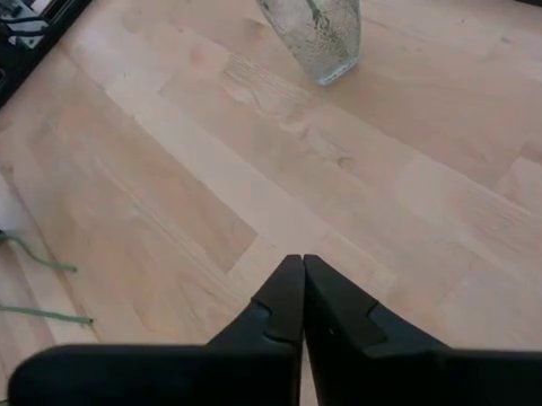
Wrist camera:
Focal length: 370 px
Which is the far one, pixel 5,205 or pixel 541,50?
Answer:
Pixel 5,205.
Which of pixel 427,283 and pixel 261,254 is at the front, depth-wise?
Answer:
Pixel 427,283.
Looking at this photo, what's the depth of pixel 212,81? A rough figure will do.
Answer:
433 millimeters.
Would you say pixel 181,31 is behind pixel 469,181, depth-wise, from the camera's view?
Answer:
Yep.
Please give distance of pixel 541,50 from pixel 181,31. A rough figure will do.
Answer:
410 millimeters.
